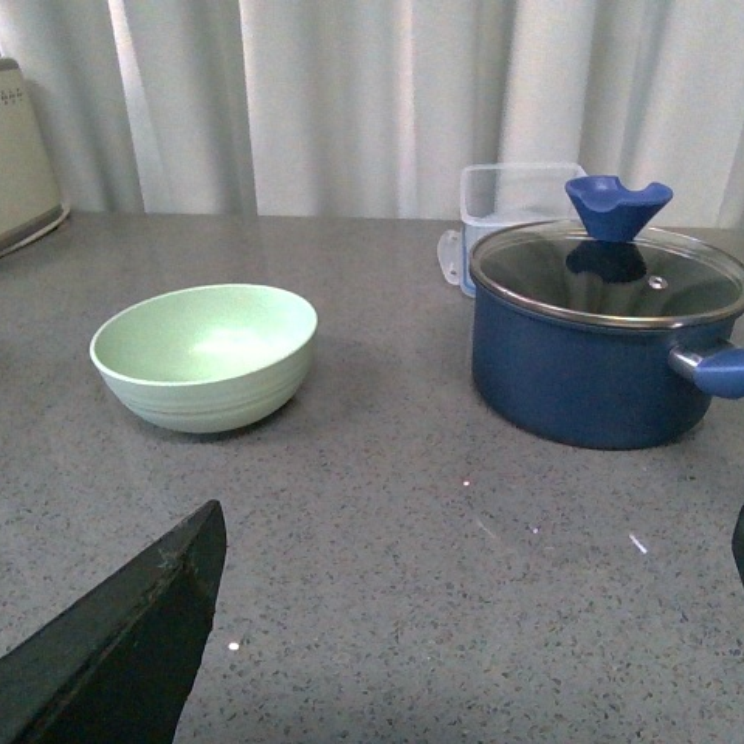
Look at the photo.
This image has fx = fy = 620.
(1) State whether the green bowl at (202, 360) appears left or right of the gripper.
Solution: Left
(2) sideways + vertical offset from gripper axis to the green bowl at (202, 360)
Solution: Left: 163 mm, down: 139 mm
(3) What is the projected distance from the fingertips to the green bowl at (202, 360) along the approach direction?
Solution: 313 mm
